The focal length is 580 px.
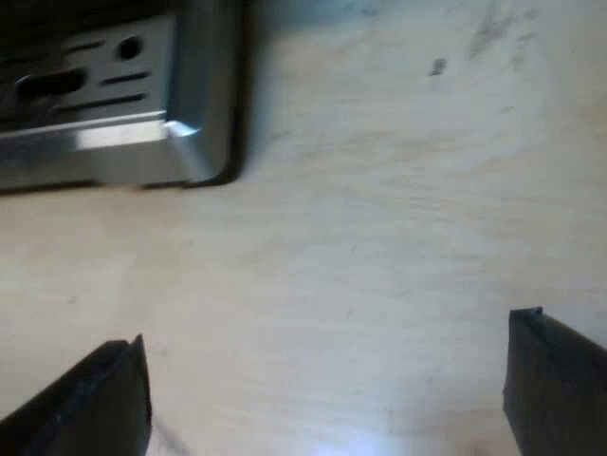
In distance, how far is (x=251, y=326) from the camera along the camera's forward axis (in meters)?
0.333

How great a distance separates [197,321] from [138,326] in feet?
0.127

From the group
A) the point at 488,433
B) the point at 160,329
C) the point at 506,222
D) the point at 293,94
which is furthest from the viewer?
the point at 293,94

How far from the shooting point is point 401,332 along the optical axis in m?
0.309

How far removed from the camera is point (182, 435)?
0.321 meters

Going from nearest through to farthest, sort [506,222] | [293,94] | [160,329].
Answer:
1. [506,222]
2. [160,329]
3. [293,94]

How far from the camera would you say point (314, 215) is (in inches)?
13.77

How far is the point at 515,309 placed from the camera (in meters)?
0.297

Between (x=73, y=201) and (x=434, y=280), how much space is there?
0.254m

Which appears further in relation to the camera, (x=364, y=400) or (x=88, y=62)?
(x=88, y=62)

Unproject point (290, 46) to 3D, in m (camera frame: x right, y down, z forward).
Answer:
(-0.015, -0.134, 0.406)

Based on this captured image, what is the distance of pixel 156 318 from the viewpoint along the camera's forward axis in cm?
35.2

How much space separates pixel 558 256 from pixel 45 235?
326mm

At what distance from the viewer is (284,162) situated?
37.0 centimetres

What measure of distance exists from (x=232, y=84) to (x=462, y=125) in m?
0.150

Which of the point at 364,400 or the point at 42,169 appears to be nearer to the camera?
the point at 364,400

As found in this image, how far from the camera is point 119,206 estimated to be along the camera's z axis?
392 millimetres

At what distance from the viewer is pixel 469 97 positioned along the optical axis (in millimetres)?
352

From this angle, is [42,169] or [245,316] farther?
[42,169]

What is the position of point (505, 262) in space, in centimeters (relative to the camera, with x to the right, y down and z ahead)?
(10.2, 1.3, 30.8)

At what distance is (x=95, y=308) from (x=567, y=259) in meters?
0.278

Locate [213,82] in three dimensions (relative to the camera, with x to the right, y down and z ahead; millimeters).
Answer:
(-60, -95, 355)
